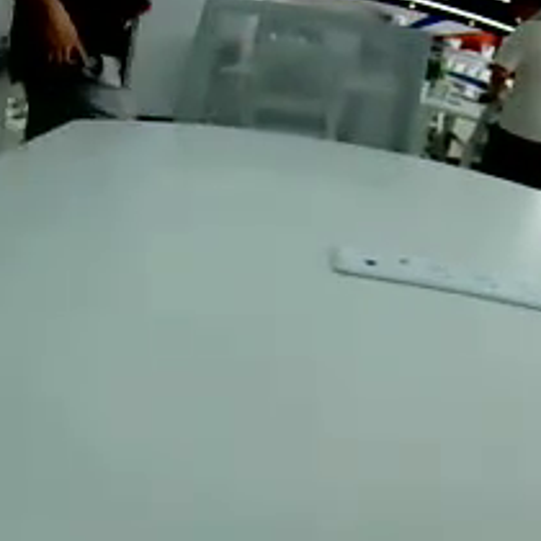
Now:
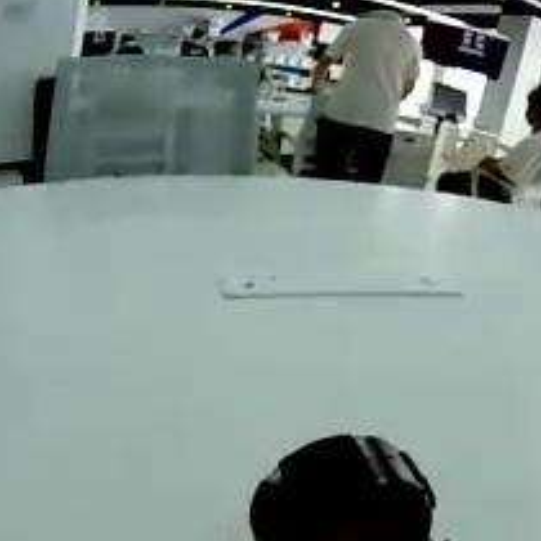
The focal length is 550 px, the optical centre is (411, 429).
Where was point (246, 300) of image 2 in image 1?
[361, 279]
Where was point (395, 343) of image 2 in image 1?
out of view
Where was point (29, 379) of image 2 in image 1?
[29, 326]
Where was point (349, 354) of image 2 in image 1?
[479, 379]
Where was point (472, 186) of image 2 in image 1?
out of view
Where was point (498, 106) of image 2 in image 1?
out of view
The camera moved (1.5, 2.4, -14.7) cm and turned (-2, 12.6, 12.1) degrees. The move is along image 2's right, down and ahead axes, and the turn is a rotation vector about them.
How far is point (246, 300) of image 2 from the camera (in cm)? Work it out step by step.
Match in image 1: (361, 279)
Lens distortion: too large to triangulate
Depth ≈ 53.0 cm
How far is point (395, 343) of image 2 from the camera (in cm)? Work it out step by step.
Match in image 1: out of view, so can't triangulate
Depth ≈ 52.2 cm
